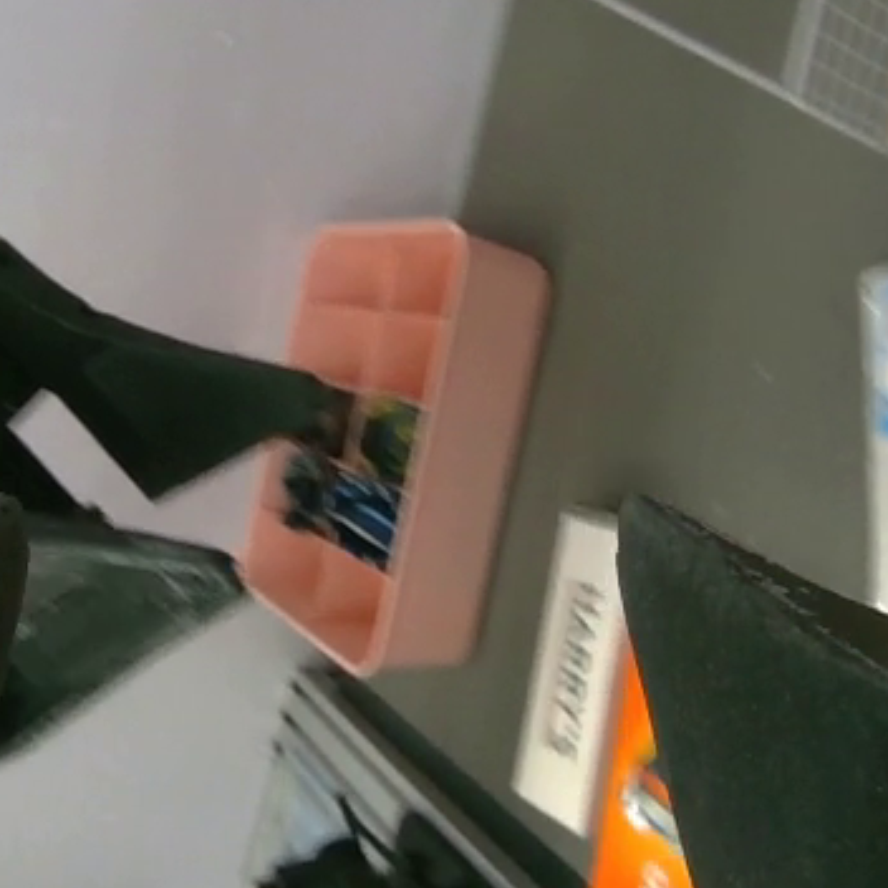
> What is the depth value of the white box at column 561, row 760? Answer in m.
It's 0.548 meters away.
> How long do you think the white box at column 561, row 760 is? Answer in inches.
It's 6.7 inches long.
